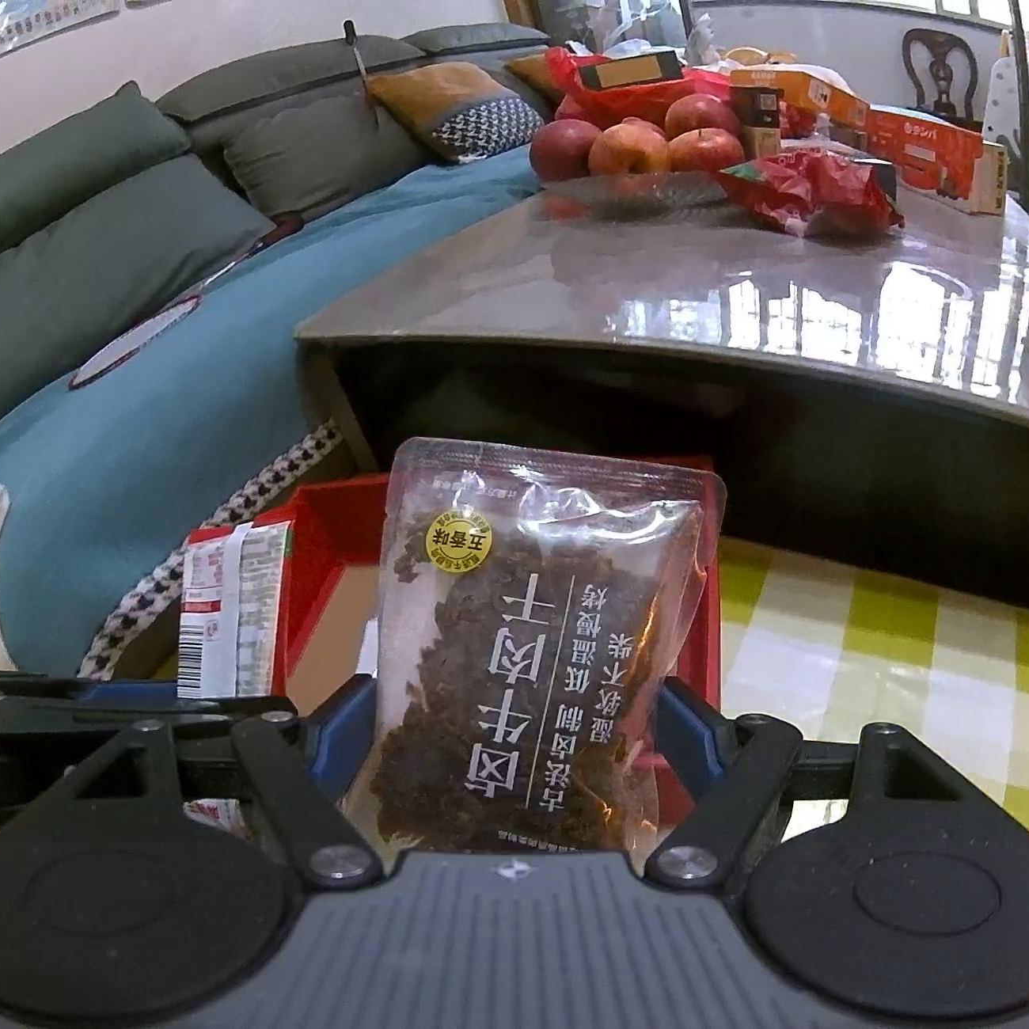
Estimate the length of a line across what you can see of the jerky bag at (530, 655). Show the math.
Real span ≈ 6.7 cm
Edge pixels: (381, 638), (667, 671)
Span in the image = √((667 - 381)² + (671 - 638)²) = 288 px
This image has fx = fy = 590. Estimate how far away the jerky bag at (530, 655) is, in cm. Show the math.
Depth = focal length × real span / span in the image = 590 × 6.7 / 288 = 13.7 cm
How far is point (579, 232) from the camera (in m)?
0.48
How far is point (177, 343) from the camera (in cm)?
51.1
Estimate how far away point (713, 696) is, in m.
0.21
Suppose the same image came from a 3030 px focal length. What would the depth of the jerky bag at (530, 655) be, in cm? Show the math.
Depth = focal length × real span / span in the image = 3030 × 6.7 / 288 = 70.5 cm
